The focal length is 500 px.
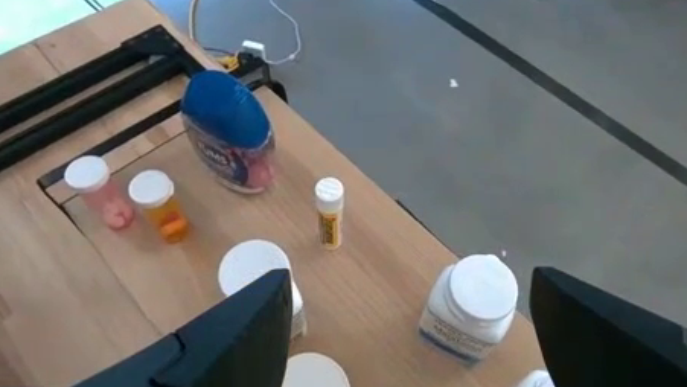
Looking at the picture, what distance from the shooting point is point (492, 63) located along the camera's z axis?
1.899 metres

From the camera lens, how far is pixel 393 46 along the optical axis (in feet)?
6.349

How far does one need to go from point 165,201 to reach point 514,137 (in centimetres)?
155.7

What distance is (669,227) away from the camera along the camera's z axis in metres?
1.522

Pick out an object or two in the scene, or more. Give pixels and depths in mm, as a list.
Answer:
- thin yellow vial (329, 214): 322 mm
- orange bottle (157, 206): 334 mm
- pinkish bottle (96, 191): 338 mm
- blue-lidded jar (229, 130): 332 mm

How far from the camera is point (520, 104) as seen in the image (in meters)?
1.785

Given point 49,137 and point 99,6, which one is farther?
point 99,6

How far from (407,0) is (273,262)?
202.8 cm

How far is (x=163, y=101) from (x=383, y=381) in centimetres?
47.4

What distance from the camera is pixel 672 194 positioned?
1589mm

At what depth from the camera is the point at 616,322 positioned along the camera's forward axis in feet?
0.242

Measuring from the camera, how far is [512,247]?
4.830ft

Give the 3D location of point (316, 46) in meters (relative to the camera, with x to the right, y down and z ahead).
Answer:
(-0.103, -0.569, 1.927)

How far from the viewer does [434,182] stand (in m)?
1.599

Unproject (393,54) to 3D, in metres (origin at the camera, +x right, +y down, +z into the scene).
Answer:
(0.198, -0.541, 1.914)

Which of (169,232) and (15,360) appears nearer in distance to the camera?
(169,232)

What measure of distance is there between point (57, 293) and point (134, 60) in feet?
1.040

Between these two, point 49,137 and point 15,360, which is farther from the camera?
point 49,137
